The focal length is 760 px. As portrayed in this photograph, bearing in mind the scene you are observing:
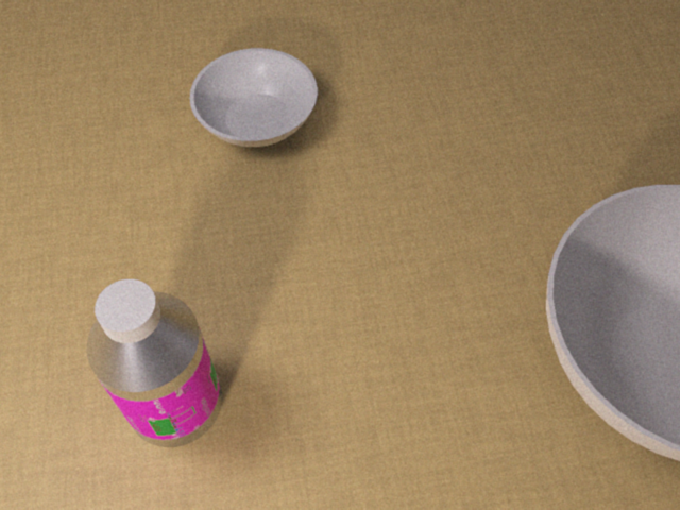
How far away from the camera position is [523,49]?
66.6cm

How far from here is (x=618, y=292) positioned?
525 mm

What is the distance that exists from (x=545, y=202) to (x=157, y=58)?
0.351 m

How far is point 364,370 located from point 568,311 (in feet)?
0.457

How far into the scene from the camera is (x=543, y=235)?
0.561 m

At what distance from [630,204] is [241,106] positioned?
312 millimetres

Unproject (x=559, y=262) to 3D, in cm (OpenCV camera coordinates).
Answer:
(13.9, 0.5, 48.3)

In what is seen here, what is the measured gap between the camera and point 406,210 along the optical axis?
574 millimetres

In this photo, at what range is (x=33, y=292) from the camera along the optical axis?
21.25 inches

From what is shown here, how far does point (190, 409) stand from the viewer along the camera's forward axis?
44.5 cm

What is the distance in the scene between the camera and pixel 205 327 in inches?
20.60

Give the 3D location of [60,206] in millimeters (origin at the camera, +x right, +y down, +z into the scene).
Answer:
(-212, -37, 580)

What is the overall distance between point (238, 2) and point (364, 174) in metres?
0.231

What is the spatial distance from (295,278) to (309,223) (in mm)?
49

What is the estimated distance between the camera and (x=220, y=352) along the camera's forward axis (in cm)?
51.3

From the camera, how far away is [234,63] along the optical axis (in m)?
0.625

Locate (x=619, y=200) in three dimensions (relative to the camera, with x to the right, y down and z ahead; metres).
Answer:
(0.182, -0.036, 0.496)
